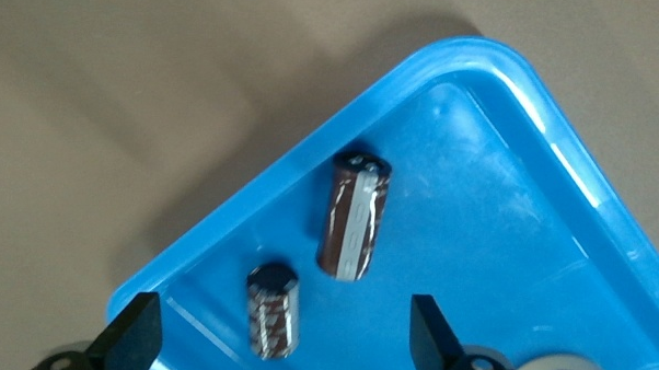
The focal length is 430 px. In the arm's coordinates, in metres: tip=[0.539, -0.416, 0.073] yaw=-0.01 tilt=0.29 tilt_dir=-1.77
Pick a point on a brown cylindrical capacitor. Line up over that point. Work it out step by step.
Brown cylindrical capacitor: at (360, 174)
Spot straight below the gripper: (300, 216)
Offset right in the image ≈ 0.032 m
Offset up in the image ≈ 0.038 m
Image right, in the arm's axes = (cos(yaw), sin(yaw)) = (cos(-0.01), sin(-0.01)) = (1.000, -0.010)
Image up, in the arm's axes = (-sin(yaw), cos(yaw)) = (0.010, 1.000)
Move = offset right * image right + offset up * image up = 0.032 * (1.000, -0.010) + 0.038 * (0.010, 1.000) = (0.032, 0.038) m
Goal = tip + move = (0.539, -0.416) + (0.032, 0.038) = (0.571, -0.378) m
Distance to move = sqrt(0.032^2 + 0.038^2) = 0.050 m
Already lined up (within 0.02 m)? 0.050 >= 0.02, so no
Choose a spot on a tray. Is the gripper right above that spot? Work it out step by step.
Tray: at (507, 226)
Spot straight below the gripper: (300, 216)
Offset right in the image ≈ 0.114 m
Offset up in the image ≈ -0.005 m
Image right, in the arm's axes = (cos(yaw), sin(yaw)) = (cos(-0.01), sin(-0.01)) = (1.000, -0.010)
Image up, in the arm's axes = (-sin(yaw), cos(yaw)) = (0.010, 1.000)
Move = offset right * image right + offset up * image up = 0.114 * (1.000, -0.010) + (-0.005) * (0.010, 1.000) = (0.114, -0.006) m
Goal = tip + move = (0.539, -0.416) + (0.114, -0.006) = (0.653, -0.422) m
Distance to move = sqrt(0.114^2 + (-0.006)^2) = 0.114 m
Lined up (within 0.02 m)? 0.114 >= 0.02, so no
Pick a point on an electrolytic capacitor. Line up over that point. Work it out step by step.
Electrolytic capacitor: at (273, 282)
Spot straight below the gripper: (300, 216)
Offset right in the image ≈ -0.015 m
Offset up in the image ≈ -0.031 m
Image right, in the arm's axes = (cos(yaw), sin(yaw)) = (cos(-0.01), sin(-0.01)) = (1.000, -0.010)
Image up, in the arm's axes = (-sin(yaw), cos(yaw)) = (0.010, 1.000)
Move = offset right * image right + offset up * image up = -0.015 * (1.000, -0.010) + (-0.031) * (0.010, 1.000) = (-0.015, -0.031) m
Goal = tip + move = (0.539, -0.416) + (-0.015, -0.031) = (0.524, -0.447) m
Distance to move = sqrt((-0.015)^2 + (-0.031)^2) = 0.034 m
Already lined up (within 0.02 m)? 0.034 >= 0.02, so no
